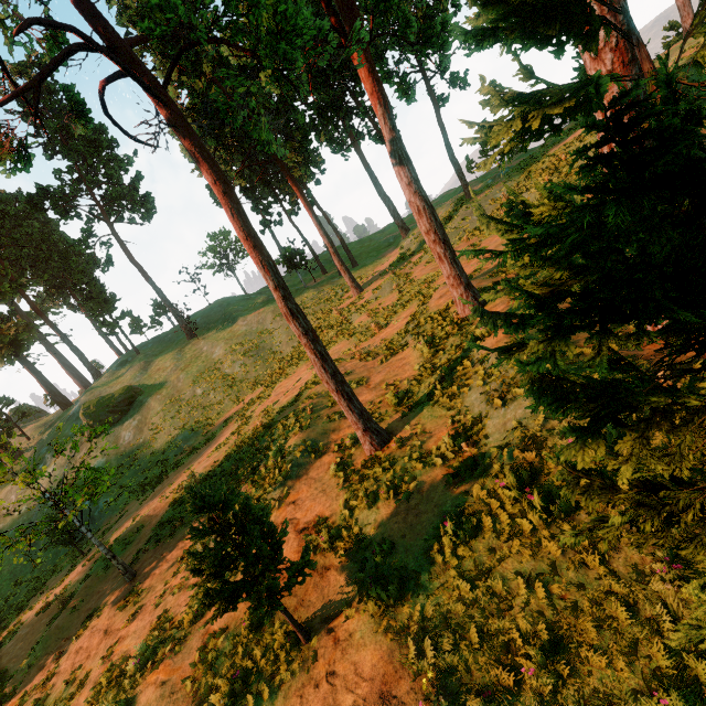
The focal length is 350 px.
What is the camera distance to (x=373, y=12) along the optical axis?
11812 millimetres

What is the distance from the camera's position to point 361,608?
253 inches

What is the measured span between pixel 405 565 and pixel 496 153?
659 cm

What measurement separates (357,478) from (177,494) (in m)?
15.8

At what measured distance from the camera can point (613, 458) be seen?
348 centimetres

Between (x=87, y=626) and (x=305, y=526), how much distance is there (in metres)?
12.3

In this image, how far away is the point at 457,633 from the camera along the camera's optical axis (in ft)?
16.7

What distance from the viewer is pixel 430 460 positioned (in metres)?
8.30

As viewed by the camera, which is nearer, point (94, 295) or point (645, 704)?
point (645, 704)

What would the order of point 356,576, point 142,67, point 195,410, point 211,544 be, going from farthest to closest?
point 195,410, point 211,544, point 142,67, point 356,576

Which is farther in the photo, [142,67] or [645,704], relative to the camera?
[142,67]

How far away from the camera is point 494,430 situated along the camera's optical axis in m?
7.63

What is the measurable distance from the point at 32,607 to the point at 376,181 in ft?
152

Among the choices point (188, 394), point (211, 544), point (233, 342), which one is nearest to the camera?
point (211, 544)

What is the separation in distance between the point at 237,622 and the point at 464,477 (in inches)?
241

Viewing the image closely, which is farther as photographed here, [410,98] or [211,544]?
[410,98]

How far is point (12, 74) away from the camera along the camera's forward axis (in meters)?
40.4

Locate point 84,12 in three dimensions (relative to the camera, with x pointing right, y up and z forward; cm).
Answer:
(-560, 710, 736)

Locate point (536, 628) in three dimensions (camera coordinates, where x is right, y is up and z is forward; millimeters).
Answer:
(2413, -3615, 4637)

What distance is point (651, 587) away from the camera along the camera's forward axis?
4152 mm

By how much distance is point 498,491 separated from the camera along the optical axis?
20.5 ft

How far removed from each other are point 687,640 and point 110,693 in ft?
41.4

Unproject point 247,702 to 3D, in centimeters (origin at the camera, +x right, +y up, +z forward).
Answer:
(-184, -611, 618)
